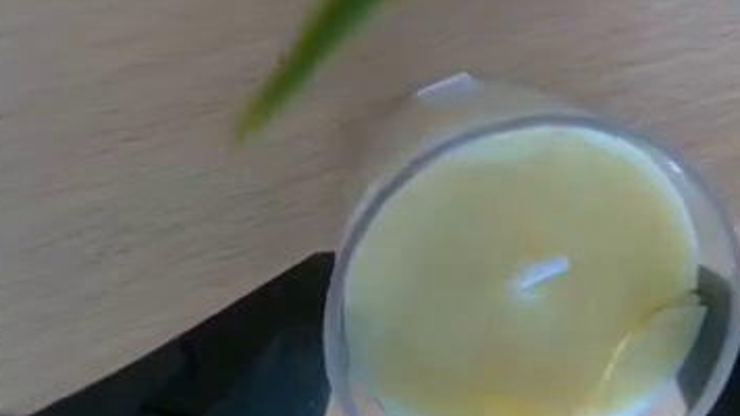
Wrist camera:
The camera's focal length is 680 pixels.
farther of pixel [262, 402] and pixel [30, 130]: pixel [30, 130]
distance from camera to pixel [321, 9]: 109 mm
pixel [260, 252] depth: 119 mm
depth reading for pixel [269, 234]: 119 mm
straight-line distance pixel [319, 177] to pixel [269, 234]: 13 mm
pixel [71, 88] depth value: 108 mm
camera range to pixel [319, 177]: 117 mm
